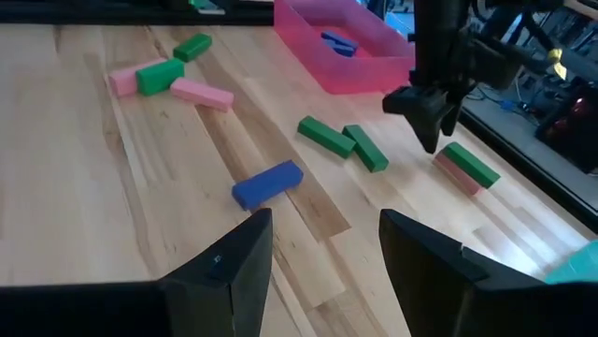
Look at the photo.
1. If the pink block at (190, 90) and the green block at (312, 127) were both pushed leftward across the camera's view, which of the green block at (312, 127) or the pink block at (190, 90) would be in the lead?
The pink block.
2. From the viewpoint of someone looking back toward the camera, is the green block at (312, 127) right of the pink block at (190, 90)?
No.
